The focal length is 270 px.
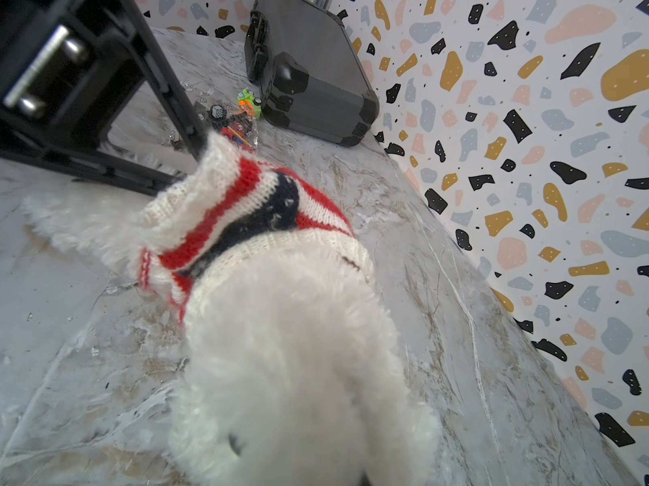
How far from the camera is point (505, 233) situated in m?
0.567

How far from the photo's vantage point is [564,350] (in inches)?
21.58

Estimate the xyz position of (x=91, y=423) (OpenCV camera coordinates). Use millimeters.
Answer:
(-178, 129, 202)

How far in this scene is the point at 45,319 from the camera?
0.216 m

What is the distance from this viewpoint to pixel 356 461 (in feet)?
0.224

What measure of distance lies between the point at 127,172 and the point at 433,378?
41.3 centimetres

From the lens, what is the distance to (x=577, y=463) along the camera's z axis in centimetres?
44.2

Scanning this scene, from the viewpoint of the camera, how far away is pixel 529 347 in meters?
0.536

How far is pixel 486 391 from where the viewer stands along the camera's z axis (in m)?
0.422

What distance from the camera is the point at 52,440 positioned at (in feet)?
0.617

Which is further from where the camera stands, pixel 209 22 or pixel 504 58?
pixel 209 22

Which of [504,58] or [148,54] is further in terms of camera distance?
[504,58]

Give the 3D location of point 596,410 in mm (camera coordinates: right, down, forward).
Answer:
(503, 291, 537)

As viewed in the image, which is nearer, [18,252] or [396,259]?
[18,252]

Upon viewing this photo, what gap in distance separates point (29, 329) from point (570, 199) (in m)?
0.727

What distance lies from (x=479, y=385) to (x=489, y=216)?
1.034 feet

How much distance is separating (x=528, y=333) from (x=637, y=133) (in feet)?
1.185

